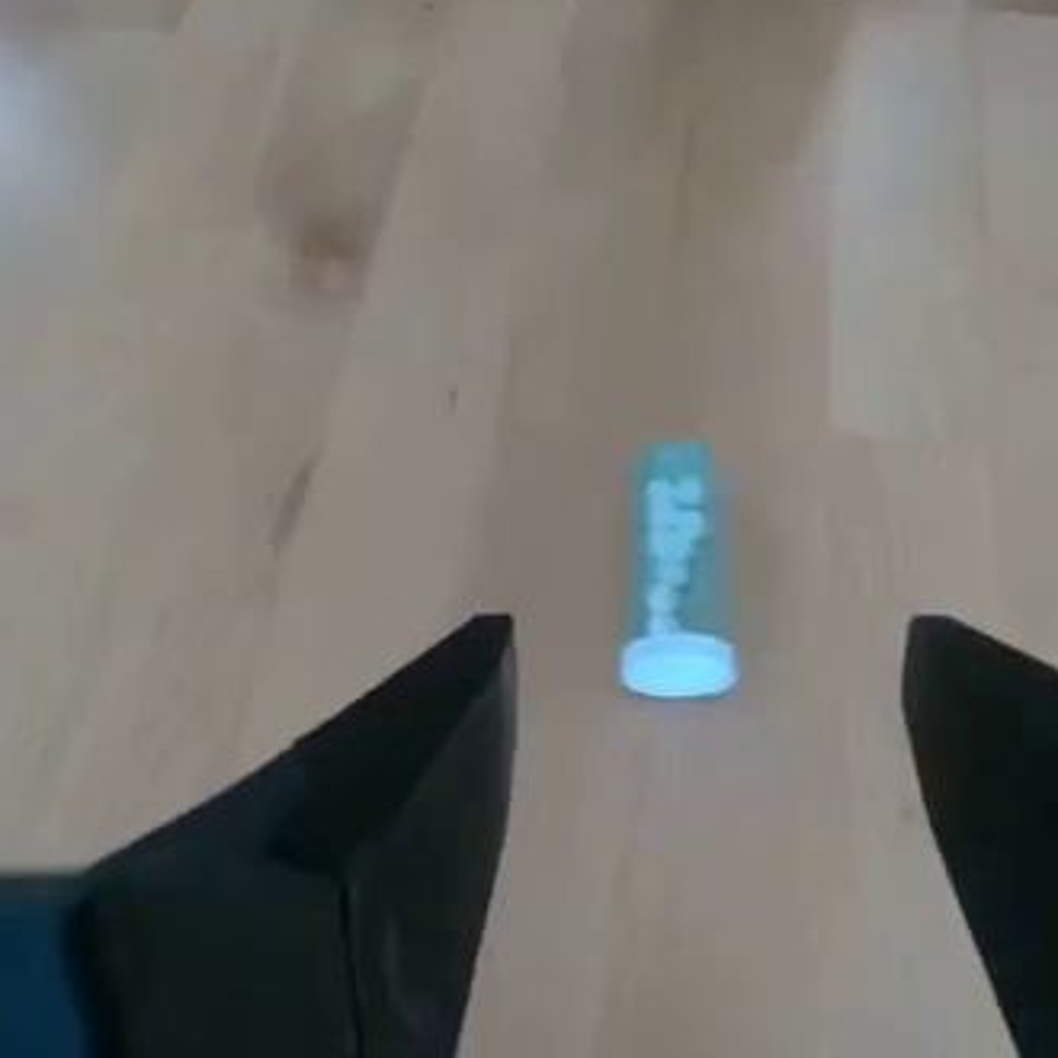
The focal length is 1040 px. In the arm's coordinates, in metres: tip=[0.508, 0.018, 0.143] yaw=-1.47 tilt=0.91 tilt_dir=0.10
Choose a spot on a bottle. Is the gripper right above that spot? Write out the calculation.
Bottle: at (678, 575)
Spot straight below the gripper: (650, 919)
Offset right in the picture: about 0.008 m
Offset up in the picture: about 0.075 m
Picture right, in the arm's axes = (cos(yaw), sin(yaw)) = (cos(-1.47), sin(-1.47)) = (0.101, -0.995)
Picture up, in the arm's axes = (-sin(yaw), cos(yaw)) = (0.995, 0.101)
Move = offset right * picture right + offset up * picture up = 0.008 * (0.101, -0.995) + 0.075 * (0.995, 0.101) = (0.075, 0.000) m
Target = tip + move = (0.508, 0.018) + (0.075, 0.000) = (0.583, 0.018) m
Length of the move = sqrt(0.075^2 + 0.000^2) = 0.075 m
Lined up (within 0.02 m)? 0.075 >= 0.02, so no
